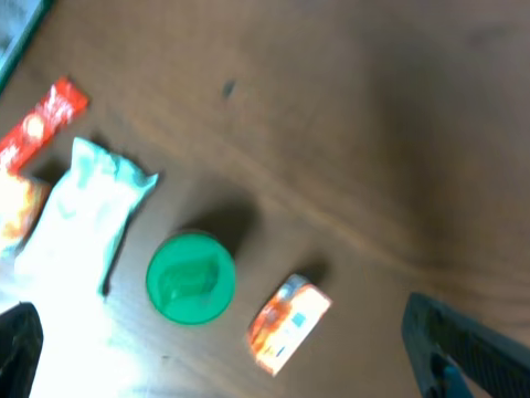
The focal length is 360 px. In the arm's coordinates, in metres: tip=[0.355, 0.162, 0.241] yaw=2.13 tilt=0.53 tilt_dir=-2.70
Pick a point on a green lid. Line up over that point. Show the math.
Green lid: at (191, 266)
Going straight down, the gripper lands at: (198, 269)
Offset right in the picture: about -0.005 m
Offset up in the picture: about 0.002 m
Picture right, in the arm's axes = (cos(yaw), sin(yaw)) = (cos(2.13), sin(2.13)) = (-0.531, 0.848)
Picture up, in the arm's axes = (-sin(yaw), cos(yaw)) = (-0.848, -0.531)
Move = offset right * picture right + offset up * picture up = -0.005 * (-0.531, 0.848) + 0.002 * (-0.848, -0.531) = (0.001, -0.005) m
New position = tip + move = (0.355, 0.162) + (0.001, -0.005) = (0.356, 0.157) m
Length of the move = sqrt(0.001^2 + (-0.005)^2) = 0.005 m
Lined up to begin with (within 0.02 m)? 0.005 < 0.02, so yes
